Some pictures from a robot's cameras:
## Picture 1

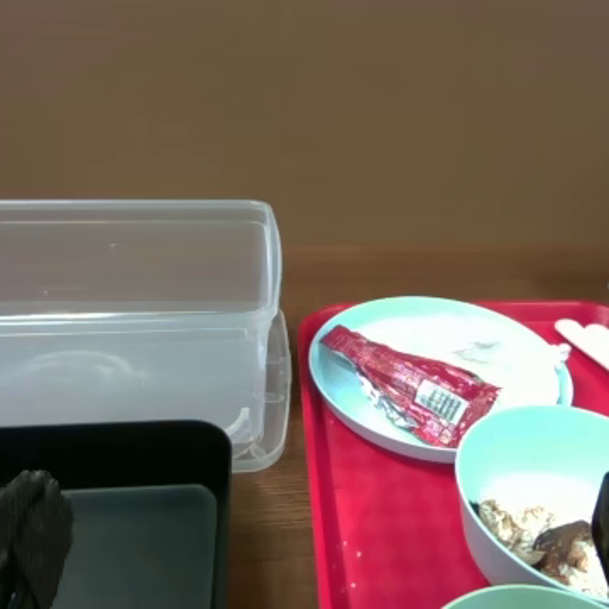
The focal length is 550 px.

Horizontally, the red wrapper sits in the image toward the right.
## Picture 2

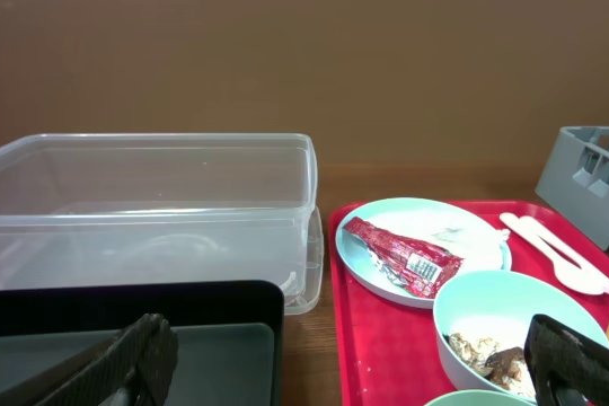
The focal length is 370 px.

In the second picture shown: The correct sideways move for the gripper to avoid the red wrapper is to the left.
